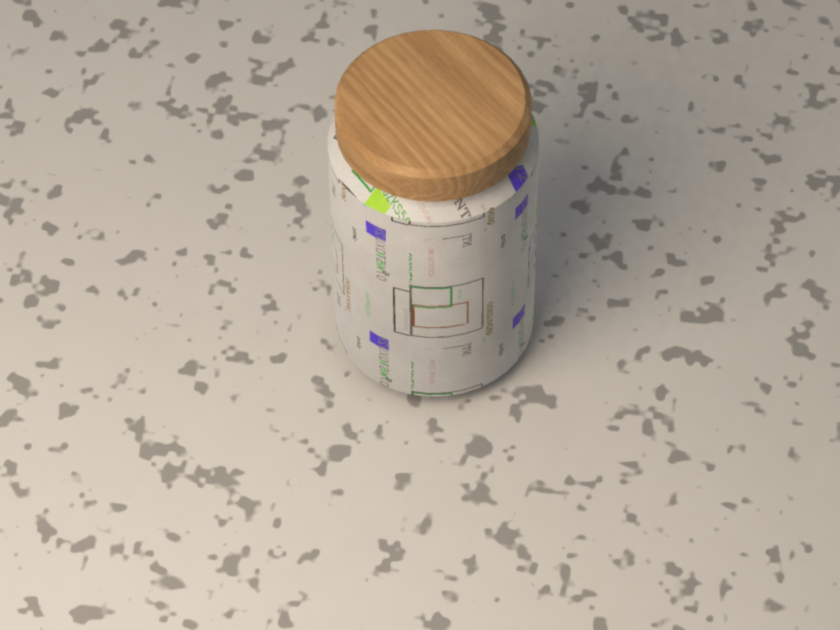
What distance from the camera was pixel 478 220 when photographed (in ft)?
3.282

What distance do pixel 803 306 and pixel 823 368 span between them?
0.027 m

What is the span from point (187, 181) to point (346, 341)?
0.325 feet

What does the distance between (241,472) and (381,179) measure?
12.4 centimetres

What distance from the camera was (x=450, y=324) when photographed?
1038 mm

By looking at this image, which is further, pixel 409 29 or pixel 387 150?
pixel 409 29

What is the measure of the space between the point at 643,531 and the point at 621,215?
13.1cm

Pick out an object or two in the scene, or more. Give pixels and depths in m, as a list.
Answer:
- jar [433, 212]: 0.996 m

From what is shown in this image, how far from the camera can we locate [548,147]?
1141mm

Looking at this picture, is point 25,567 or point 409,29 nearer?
point 25,567

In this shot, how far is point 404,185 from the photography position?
0.988 meters

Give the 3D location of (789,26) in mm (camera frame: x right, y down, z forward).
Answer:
(134, -105, 1175)

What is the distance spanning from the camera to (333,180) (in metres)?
1.015

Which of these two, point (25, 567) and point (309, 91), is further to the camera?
point (309, 91)

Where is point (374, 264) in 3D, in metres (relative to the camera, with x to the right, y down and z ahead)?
(-0.014, -0.016, 1.022)

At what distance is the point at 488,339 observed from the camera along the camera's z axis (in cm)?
105.2

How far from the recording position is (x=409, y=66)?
100.9 cm

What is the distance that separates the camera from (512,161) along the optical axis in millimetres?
996
